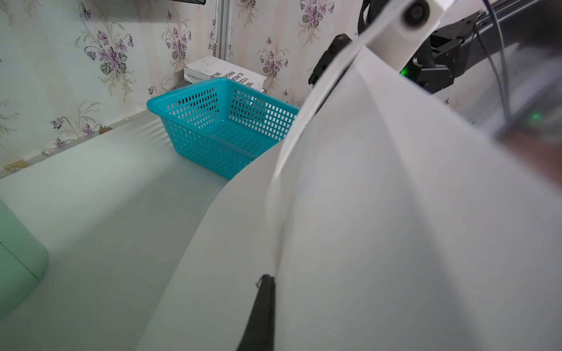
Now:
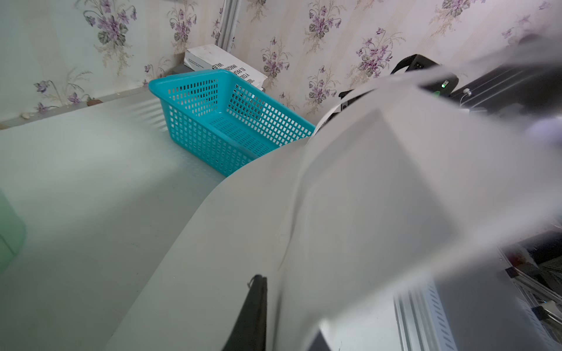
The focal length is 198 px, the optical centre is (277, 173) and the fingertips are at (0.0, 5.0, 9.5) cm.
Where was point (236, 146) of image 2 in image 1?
[238, 150]
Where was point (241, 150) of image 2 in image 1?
[243, 153]
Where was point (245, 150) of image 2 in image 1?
[247, 152]
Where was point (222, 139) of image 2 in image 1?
[223, 146]
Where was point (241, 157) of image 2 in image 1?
[244, 160]
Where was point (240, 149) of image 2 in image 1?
[242, 152]
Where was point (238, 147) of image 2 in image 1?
[240, 151]
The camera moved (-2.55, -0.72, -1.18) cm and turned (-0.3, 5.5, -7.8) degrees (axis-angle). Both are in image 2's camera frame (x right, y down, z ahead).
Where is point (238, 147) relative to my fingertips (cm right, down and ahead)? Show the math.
Match in image 1: (240, 151)
Lens distortion: small, but non-square pixels can throw off triangulation
Estimated depth ≈ 32.7 cm
Right of the camera ≈ -6.4 cm
Down from the camera ≈ -4.0 cm
From the fingertips = (right, down, depth) − fingertips = (-6.4, -4.0, 32.7) − (0.0, 5.0, 9.5) = (-6.4, -9.0, 23.2) cm
If I closed now, would that point be between the fingertips? no
